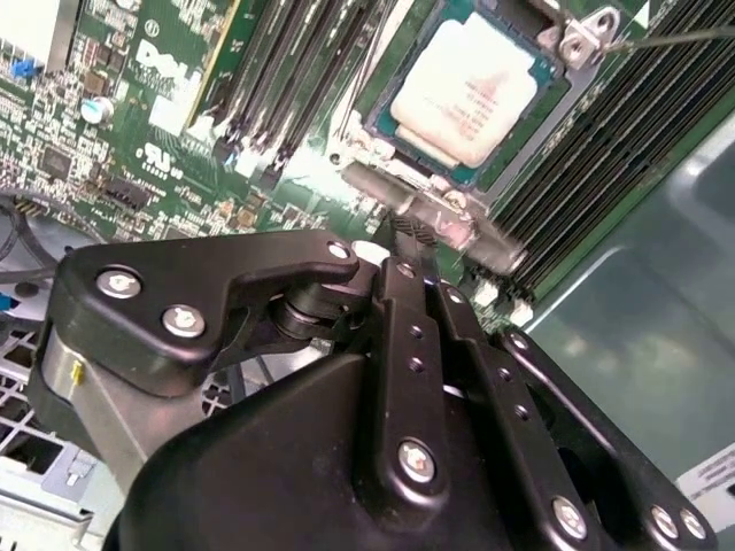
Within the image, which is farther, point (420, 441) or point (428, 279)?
point (428, 279)

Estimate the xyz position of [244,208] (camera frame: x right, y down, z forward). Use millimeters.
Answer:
(-54, -29, 203)

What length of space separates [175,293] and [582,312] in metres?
0.175

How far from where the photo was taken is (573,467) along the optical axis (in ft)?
0.329

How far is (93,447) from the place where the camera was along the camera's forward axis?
0.077 meters

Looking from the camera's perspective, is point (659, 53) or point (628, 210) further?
point (628, 210)

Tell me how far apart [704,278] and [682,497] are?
0.093m

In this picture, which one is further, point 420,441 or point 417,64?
point 417,64

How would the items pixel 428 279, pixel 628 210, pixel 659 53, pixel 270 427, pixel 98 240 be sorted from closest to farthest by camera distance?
1. pixel 270 427
2. pixel 428 279
3. pixel 659 53
4. pixel 628 210
5. pixel 98 240

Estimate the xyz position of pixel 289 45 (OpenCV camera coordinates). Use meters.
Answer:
(-0.027, -0.083, 0.165)

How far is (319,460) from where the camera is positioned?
2.50 inches

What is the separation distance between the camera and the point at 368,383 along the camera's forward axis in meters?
0.080

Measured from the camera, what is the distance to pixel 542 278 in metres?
0.210

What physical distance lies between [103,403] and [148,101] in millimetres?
152

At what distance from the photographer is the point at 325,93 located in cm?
17.4

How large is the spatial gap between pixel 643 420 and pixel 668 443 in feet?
0.038

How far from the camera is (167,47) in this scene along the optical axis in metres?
0.170

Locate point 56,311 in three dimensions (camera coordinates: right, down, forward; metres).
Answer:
(-0.046, 0.006, 0.068)

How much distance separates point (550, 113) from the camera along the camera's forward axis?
174 millimetres

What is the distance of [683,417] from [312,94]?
16.6 cm

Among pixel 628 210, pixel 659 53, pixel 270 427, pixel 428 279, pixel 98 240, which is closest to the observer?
pixel 270 427

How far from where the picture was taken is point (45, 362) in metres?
0.074
